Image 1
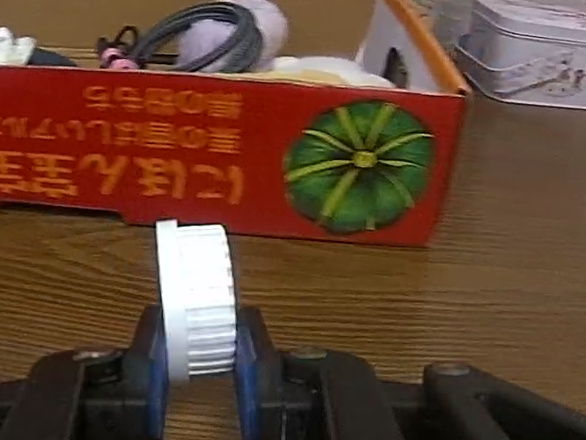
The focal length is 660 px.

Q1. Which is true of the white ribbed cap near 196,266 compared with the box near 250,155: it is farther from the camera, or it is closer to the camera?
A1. Closer.

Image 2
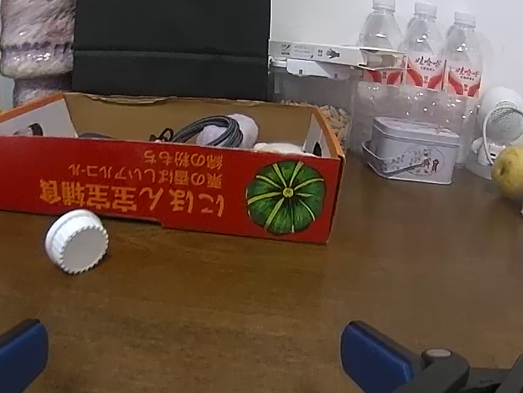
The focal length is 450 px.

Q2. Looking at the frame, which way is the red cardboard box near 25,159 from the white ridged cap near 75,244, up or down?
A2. Up.

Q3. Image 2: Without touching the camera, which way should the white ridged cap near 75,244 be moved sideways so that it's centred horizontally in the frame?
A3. Right.

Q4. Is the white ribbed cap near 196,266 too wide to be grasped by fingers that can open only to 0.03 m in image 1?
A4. No.

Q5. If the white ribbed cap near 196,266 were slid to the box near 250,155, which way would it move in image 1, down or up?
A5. Up.

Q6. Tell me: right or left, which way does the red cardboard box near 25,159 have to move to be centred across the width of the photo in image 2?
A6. Right.

